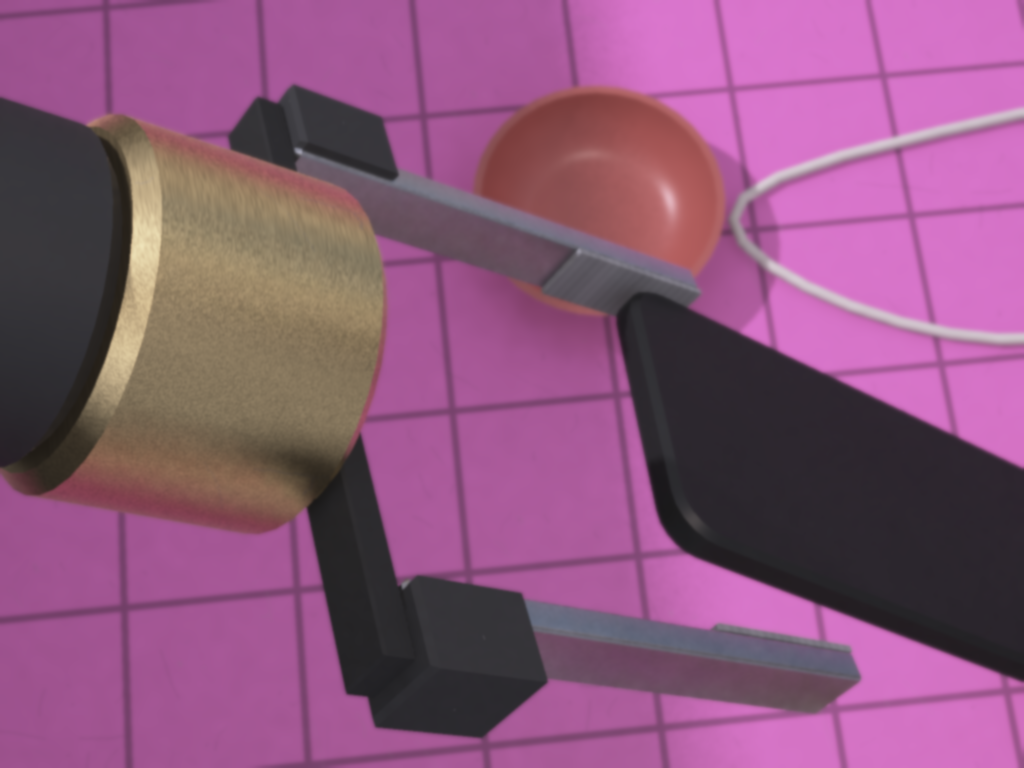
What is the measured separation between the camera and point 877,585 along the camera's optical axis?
0.340 m

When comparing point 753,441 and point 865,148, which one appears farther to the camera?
point 865,148

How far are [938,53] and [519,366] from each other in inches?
8.15

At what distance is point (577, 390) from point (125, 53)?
0.718 feet

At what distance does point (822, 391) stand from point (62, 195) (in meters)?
0.203

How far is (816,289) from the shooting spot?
1.979 ft

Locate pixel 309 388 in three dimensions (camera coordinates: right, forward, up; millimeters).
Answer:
(-30, 247, -1)

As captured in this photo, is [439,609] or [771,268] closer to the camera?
[439,609]

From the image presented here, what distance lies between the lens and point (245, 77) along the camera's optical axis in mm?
633

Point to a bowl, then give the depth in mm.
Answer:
(608,175), 617 mm

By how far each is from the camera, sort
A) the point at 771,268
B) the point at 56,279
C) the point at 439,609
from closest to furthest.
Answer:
the point at 56,279, the point at 439,609, the point at 771,268

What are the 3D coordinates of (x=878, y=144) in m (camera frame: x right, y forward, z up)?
(0.138, 0.623, 0.090)

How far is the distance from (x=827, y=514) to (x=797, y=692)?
2.00 inches

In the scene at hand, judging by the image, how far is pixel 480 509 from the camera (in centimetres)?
57.9

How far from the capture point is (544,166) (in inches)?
24.26

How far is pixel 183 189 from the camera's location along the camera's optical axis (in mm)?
239

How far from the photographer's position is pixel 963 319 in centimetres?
60.5

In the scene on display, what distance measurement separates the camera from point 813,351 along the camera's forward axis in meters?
0.600
